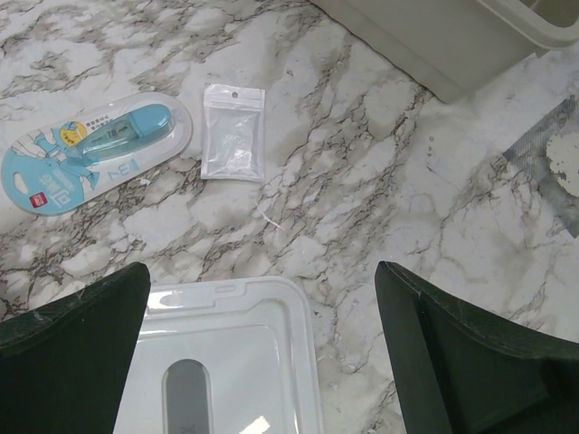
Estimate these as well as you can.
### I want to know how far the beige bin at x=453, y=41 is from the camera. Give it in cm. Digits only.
34.8

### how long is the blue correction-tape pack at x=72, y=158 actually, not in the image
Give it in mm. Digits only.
170

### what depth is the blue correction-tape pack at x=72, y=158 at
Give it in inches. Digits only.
13.6

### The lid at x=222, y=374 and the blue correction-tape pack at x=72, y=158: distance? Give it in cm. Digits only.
22.8

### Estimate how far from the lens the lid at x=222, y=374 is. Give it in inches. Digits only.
12.4

